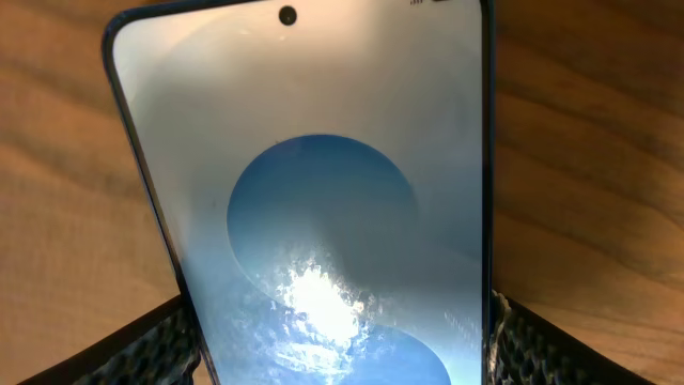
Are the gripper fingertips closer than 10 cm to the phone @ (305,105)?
Yep.

